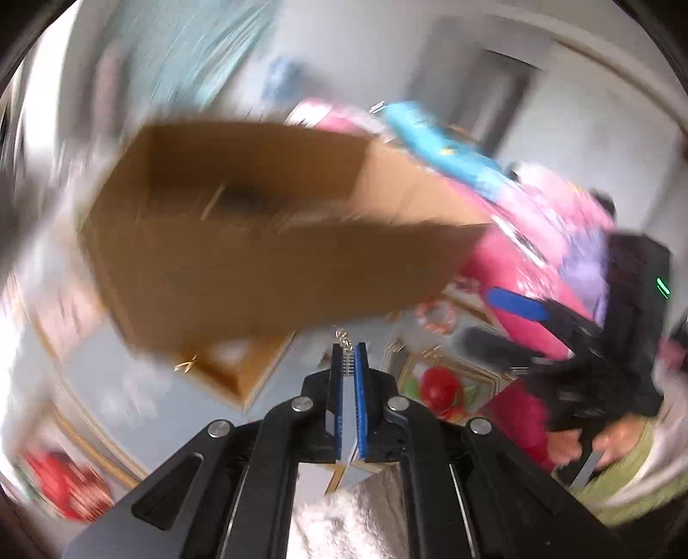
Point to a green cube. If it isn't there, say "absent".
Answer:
absent
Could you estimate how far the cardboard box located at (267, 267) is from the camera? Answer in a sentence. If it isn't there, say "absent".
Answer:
Its depth is about 126 millimeters.
